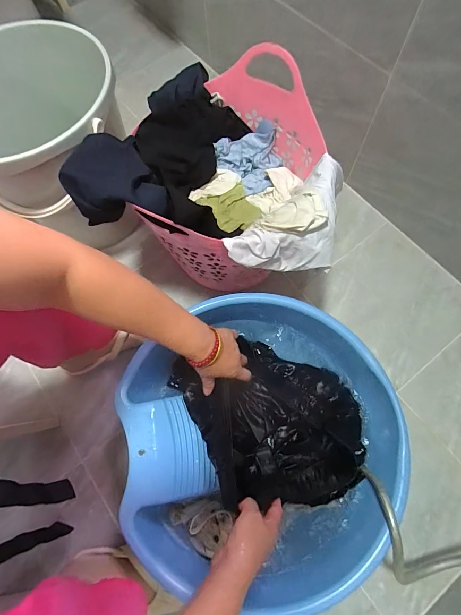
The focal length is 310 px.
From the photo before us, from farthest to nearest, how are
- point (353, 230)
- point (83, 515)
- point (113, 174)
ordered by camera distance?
point (353, 230)
point (83, 515)
point (113, 174)

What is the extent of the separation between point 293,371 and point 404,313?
332mm

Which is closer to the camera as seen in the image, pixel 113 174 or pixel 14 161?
pixel 113 174

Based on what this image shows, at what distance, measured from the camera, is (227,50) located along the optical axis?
99.6 cm

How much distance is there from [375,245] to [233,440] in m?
0.59

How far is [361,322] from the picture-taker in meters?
0.74

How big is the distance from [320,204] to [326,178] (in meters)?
0.05

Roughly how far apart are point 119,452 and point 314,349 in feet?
1.56

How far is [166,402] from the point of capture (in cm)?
54.4

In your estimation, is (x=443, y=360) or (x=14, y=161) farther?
(x=443, y=360)

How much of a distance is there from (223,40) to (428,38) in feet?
2.22

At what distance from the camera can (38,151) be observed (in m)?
0.51

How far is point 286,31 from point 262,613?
1.14 meters

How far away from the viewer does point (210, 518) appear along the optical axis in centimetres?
54.2

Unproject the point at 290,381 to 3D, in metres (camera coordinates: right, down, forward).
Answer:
(0.116, 0.143, 0.608)

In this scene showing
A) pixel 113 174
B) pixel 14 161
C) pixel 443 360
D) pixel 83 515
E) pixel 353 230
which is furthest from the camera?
pixel 353 230

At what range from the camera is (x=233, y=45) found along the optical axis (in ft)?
3.19

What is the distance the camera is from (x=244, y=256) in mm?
487

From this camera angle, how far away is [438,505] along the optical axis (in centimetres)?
61.5

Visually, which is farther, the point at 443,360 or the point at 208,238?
the point at 443,360

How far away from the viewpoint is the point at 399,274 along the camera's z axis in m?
0.77

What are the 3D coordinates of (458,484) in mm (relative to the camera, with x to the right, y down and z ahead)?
(449, 349, 617)

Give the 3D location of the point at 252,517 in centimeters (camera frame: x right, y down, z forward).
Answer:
(2.6, 25.6, 38.2)
